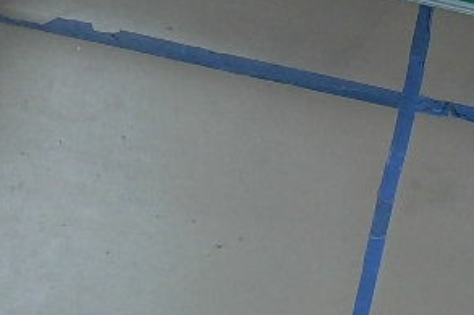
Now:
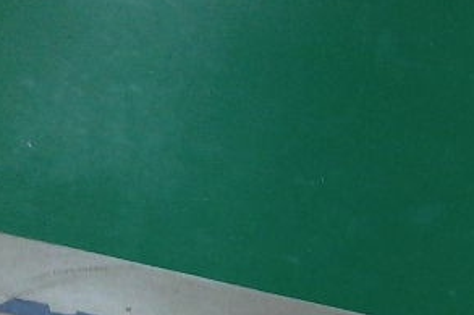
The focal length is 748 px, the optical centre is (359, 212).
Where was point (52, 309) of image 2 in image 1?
[95, 27]
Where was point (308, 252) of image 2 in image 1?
out of view
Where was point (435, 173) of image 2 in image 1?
out of view
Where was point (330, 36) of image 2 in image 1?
out of view
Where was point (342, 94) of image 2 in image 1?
out of view
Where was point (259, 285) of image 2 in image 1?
out of view
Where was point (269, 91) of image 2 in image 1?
out of view
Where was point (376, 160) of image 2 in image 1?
out of view
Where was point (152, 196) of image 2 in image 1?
out of view
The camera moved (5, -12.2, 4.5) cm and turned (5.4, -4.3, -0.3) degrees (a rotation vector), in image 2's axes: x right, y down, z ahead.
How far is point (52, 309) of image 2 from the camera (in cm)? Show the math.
In image 1: (95, 27)
Lens distortion: small
Corrected for the turn = (95, 27) rotated by (-5.4, 4.3, 0.3) degrees = (162, 103)
Parallax in y = 103 − 309 = -206 px
Pixels from centre = 103 − 212 = -109 px
Depth = (focal length × move down − pixels from centre × move ahead) ÷ parallax = (748 × (-12.2) − (-109) × 4.5) ÷ (-206) = (-9125.6 − (-490.5)) ÷ (-206) = -8635.1 ÷ (-206) = 41.9 cm
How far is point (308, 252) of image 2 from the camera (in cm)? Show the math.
In image 1: out of view, so can't triangulate
Estimated depth ≈ 33.4 cm
